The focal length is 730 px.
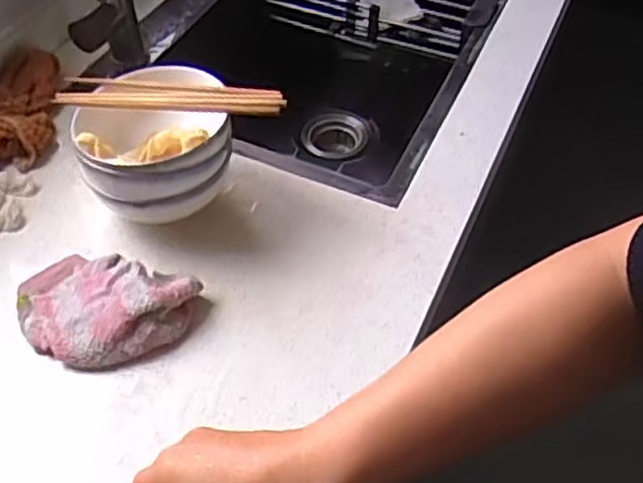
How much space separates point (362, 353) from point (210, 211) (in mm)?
239

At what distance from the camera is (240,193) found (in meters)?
0.809

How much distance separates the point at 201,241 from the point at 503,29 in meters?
0.538

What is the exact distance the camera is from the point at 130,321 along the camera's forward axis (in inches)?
25.58

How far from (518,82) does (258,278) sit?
1.482 ft

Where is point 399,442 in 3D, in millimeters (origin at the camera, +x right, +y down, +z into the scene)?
(39, 102, 371)

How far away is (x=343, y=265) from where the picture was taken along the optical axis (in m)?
0.739

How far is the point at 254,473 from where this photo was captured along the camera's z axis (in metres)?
0.376

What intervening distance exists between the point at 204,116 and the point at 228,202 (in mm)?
122

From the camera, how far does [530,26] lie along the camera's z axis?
1023 mm

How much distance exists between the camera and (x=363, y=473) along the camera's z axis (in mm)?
368

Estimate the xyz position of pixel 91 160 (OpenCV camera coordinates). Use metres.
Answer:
(-0.212, -0.074, 0.672)

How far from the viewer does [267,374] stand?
0.663 m

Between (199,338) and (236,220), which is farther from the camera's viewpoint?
(236,220)

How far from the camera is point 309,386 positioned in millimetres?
655

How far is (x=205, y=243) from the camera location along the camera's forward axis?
749mm

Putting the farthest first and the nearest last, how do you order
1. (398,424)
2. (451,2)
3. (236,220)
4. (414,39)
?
(451,2)
(414,39)
(236,220)
(398,424)

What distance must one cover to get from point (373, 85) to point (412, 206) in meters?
0.577

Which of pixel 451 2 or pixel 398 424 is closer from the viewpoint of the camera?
pixel 398 424

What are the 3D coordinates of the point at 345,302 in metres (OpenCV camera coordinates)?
(0.024, 0.059, 0.709)

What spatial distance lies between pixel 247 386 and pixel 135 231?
0.671ft

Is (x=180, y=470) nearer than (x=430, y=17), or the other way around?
(x=180, y=470)

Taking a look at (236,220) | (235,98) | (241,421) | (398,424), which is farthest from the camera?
(236,220)
